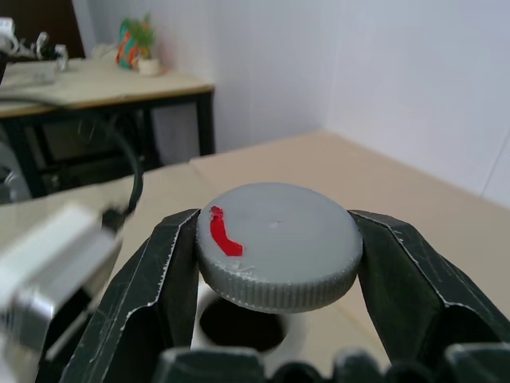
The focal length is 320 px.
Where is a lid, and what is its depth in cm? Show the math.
Position in the image: (276, 254)
Edges: (198, 248), (362, 248)
Span in pixels = 362 - 198 = 164 px
True span ≈ 4.4 cm
Distance = focal length × true span / span in pixels = 320 × 4.4 / 164 = 8.6 cm
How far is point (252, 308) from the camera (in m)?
0.076
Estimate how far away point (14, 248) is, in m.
0.110
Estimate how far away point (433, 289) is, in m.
0.061
